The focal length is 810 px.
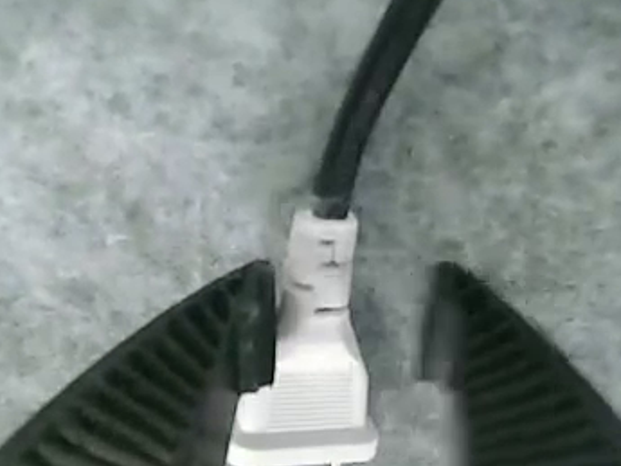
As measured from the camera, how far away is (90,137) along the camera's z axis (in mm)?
116

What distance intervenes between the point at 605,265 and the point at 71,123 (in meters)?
0.081

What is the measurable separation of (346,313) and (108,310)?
0.039 meters

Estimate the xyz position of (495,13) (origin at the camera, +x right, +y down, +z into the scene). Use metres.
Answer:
(0.024, -0.028, 0.103)

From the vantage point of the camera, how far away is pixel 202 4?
105mm

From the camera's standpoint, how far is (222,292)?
0.118m

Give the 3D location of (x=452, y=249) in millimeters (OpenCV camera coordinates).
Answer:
(21, 2, 122)

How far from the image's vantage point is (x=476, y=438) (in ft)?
0.307

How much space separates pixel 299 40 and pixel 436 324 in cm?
4.4

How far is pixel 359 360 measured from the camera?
123mm

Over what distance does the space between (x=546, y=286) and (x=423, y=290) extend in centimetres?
1.9

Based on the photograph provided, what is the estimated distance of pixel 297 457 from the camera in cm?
12.7

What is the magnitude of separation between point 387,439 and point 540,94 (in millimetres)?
67

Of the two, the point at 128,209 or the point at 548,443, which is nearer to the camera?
the point at 548,443

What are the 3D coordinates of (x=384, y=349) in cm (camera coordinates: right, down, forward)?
(1.2, 1.9, 13.2)

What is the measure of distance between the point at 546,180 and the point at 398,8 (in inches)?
1.33

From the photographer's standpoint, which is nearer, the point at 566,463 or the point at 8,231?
the point at 566,463

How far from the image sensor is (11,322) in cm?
13.4

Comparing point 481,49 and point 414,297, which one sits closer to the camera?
point 481,49

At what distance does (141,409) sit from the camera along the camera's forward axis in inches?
3.85

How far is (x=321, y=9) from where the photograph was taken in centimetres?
10.4
